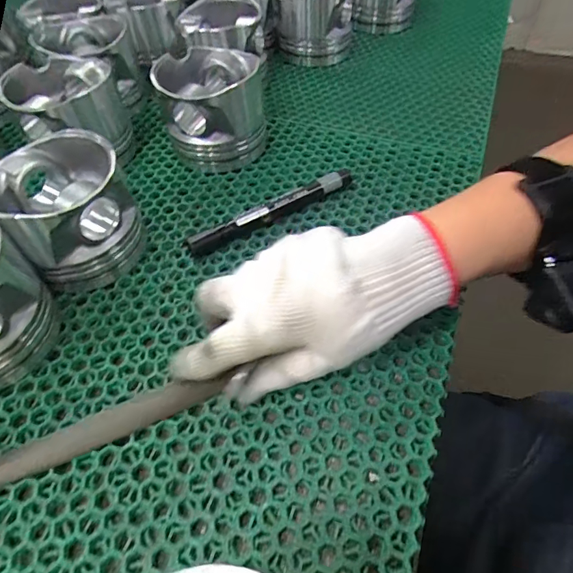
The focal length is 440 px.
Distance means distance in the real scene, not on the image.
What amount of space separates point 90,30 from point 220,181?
0.220 meters

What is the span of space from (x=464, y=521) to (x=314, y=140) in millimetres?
352

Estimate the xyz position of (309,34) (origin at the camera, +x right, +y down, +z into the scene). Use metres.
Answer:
(0.025, -0.277, 0.474)

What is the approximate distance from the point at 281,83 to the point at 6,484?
436mm

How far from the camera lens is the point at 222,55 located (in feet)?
1.228

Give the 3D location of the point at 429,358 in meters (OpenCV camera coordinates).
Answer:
(0.089, 0.045, 0.270)

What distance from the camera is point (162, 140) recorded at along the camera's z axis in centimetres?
41.7

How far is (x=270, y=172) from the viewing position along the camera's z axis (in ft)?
1.259

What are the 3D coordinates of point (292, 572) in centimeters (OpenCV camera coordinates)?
(0.3, 13.4, 20.7)

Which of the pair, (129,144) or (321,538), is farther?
(129,144)

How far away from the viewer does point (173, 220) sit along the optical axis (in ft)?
1.153

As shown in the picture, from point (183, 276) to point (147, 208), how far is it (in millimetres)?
84

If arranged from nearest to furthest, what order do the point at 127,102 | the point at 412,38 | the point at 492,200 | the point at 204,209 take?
the point at 492,200 < the point at 204,209 < the point at 127,102 < the point at 412,38

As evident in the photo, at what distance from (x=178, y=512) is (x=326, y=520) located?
0.075 meters

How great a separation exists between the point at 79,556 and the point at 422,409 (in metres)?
0.192

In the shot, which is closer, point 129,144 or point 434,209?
point 434,209

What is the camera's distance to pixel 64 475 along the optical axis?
237 millimetres

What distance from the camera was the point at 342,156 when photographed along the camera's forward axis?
0.396 meters

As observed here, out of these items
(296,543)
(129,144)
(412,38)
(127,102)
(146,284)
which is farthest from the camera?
(412,38)

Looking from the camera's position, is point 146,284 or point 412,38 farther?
point 412,38

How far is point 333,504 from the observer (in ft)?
0.735

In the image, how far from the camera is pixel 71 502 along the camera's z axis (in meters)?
0.229

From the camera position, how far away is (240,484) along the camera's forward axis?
232 millimetres
